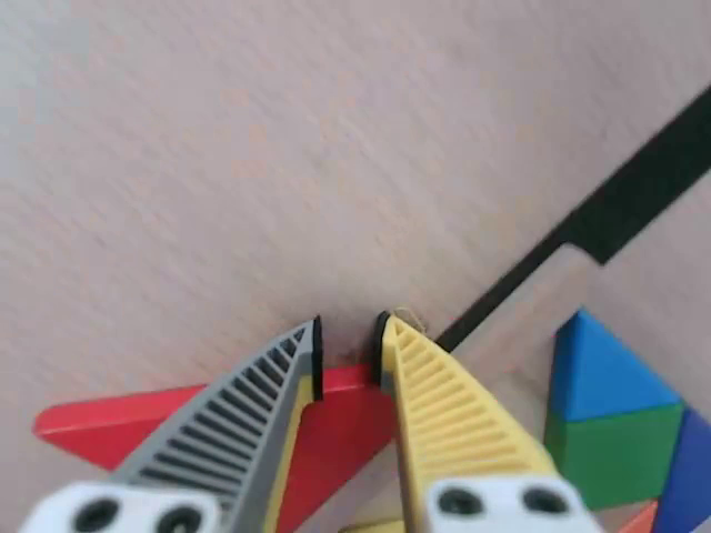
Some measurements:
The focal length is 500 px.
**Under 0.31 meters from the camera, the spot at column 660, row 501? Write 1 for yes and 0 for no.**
1

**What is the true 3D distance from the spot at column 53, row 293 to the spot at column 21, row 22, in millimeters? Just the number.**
53

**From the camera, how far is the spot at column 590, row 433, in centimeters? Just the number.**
13.8

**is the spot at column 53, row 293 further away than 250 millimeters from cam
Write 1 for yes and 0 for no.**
0

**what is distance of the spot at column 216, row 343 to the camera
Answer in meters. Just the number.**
0.118

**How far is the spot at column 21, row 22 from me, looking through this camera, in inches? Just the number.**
3.6

